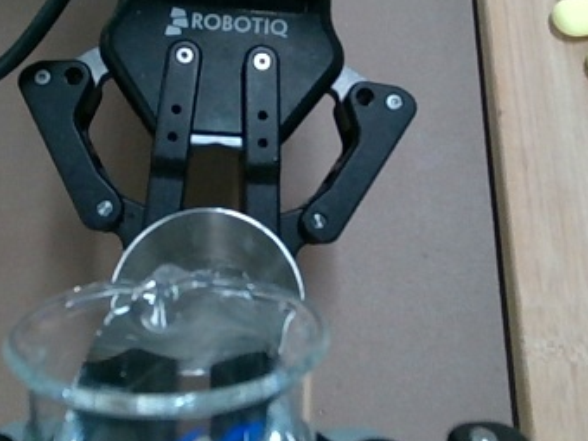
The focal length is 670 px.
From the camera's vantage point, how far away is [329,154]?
13.35 inches

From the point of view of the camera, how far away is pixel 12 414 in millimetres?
304

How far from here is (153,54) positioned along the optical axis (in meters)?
0.190

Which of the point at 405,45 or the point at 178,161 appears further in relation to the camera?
the point at 405,45

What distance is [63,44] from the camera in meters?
0.356

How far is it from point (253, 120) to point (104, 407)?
0.102 m

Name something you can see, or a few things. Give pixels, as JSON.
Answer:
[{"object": "glass", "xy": [161, 424]}]

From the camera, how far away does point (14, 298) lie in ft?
1.043

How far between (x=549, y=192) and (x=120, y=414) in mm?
257

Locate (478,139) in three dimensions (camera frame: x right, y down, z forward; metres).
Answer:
(0.092, -0.042, 0.341)

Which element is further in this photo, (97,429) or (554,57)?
(554,57)

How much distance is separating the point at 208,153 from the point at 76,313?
0.063m

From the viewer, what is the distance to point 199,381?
0.421ft

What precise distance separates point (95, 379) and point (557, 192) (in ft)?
0.827

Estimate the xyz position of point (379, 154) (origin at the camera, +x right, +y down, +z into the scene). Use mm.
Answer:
(26, -21, 209)

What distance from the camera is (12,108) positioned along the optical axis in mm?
345

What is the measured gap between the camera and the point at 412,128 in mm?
342

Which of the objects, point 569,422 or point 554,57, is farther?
point 554,57
